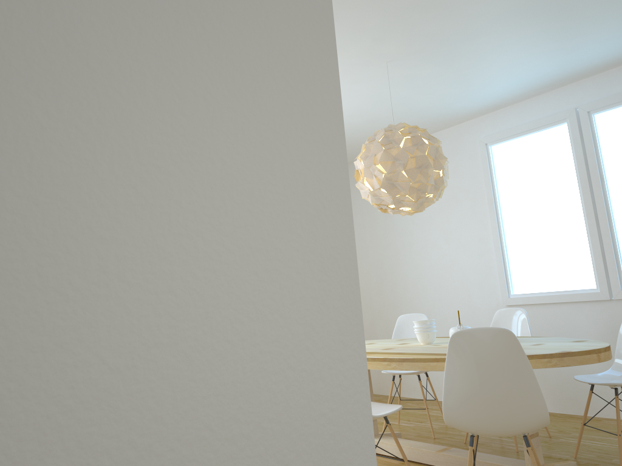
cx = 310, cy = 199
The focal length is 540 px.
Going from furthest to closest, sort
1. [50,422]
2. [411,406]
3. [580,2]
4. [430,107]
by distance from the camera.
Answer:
[411,406] → [430,107] → [580,2] → [50,422]

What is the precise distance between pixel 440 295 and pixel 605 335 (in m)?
1.59

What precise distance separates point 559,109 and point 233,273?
4.86 metres

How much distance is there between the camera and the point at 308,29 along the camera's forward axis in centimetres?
44

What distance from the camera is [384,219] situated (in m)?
6.11

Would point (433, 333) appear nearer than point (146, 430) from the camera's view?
No

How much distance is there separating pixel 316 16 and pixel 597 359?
274 cm

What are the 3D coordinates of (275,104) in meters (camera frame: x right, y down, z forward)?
(-0.03, -0.07, 0.40)

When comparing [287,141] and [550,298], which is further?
[550,298]

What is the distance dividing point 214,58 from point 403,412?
203 inches

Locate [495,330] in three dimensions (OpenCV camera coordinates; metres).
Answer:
(0.76, 0.54, 2.21)

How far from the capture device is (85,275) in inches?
11.4

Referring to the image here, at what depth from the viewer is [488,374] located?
2227mm

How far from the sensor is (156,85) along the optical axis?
34cm

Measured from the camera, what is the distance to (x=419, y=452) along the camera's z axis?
3413mm

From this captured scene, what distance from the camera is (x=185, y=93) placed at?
353mm

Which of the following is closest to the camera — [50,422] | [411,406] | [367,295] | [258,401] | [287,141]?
[50,422]

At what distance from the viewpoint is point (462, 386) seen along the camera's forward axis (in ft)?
7.48

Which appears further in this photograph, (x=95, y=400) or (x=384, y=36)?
(x=384, y=36)

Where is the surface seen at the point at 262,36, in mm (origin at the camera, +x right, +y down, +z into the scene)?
(-36, -123, 406)

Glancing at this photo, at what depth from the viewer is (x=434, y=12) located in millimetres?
3217

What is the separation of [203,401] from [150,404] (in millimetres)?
32

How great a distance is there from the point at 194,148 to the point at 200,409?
0.16 meters
